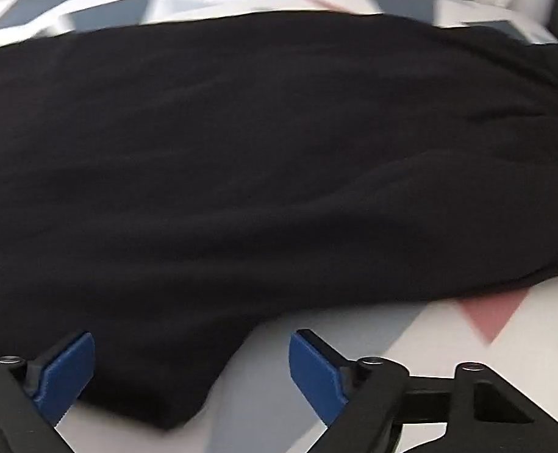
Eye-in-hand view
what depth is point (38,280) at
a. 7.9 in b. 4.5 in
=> a. 7.9 in
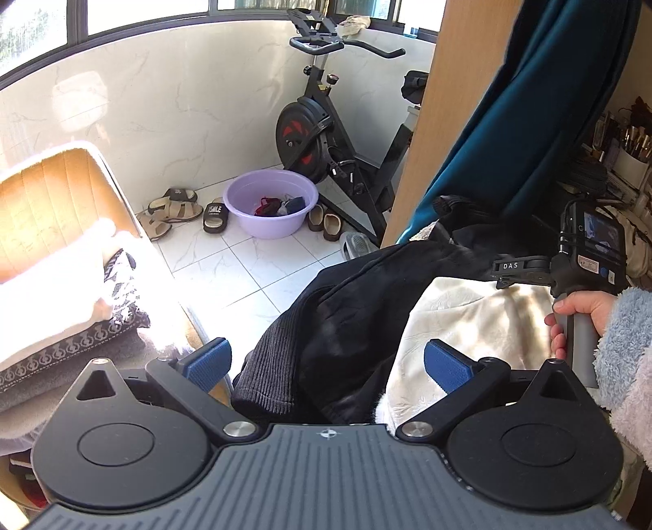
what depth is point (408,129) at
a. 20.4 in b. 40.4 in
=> b. 40.4 in
